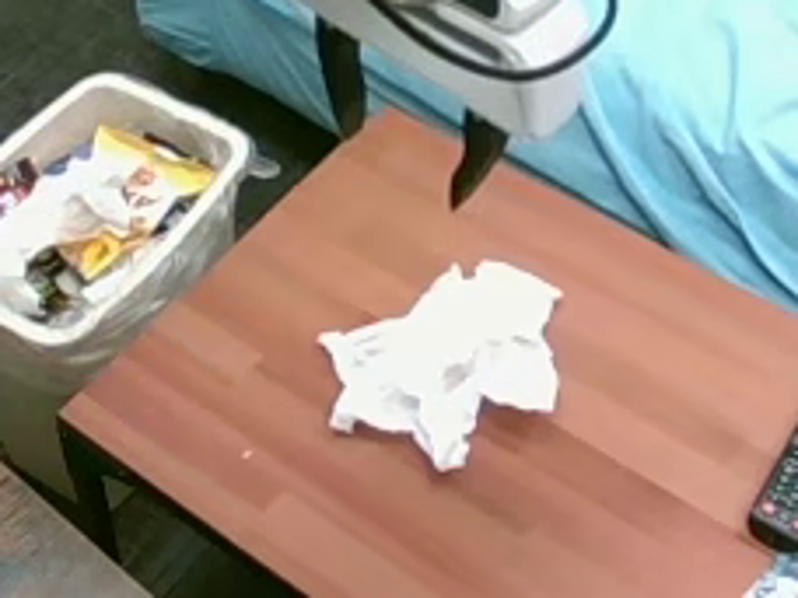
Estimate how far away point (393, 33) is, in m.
0.746
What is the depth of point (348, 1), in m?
0.761
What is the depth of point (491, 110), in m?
0.722
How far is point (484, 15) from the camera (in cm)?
67.0
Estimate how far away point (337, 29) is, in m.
0.795
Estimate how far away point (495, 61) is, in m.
0.698
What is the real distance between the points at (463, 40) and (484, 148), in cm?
8.4
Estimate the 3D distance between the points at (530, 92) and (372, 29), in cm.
11.1
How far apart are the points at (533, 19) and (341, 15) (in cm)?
13.9
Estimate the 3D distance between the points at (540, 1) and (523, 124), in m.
0.079
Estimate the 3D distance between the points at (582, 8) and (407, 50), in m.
0.104
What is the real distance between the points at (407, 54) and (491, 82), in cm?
5.8
